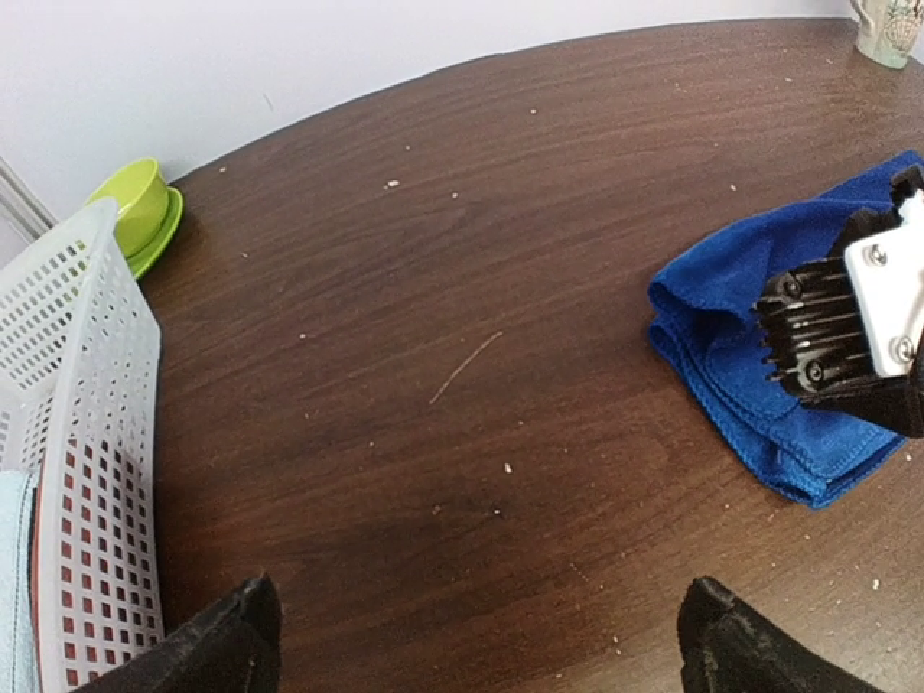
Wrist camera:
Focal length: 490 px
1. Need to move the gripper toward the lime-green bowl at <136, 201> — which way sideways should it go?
left
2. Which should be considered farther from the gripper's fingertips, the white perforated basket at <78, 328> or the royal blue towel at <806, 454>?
the white perforated basket
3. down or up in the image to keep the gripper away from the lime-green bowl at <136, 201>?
down
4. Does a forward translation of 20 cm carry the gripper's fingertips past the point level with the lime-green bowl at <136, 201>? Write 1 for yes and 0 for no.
0
